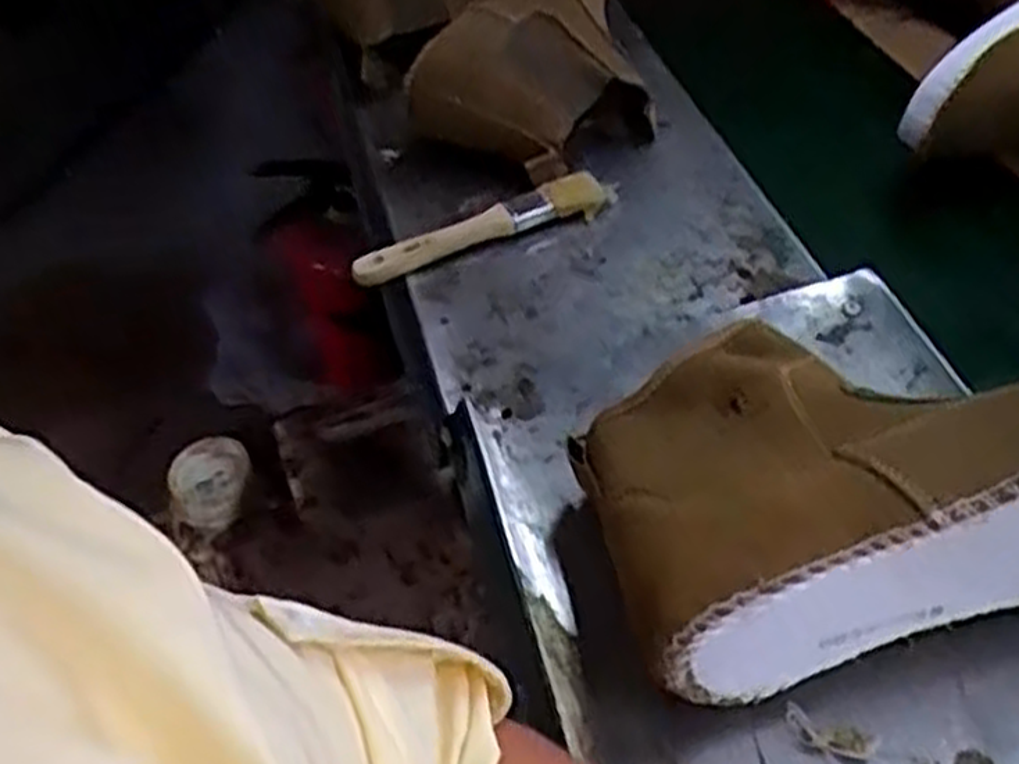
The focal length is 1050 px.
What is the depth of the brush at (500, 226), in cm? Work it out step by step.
Edge pixels: (351, 274), (613, 186)
Real size across the line of sight: about 17.3 cm
Size in the image = sqrt((613 - 351)^2 + (274 - 186)^2) = 276 px
Depth = focal length * real size / size in the image = 1050 * 17.3 / 276 = 65.8 cm
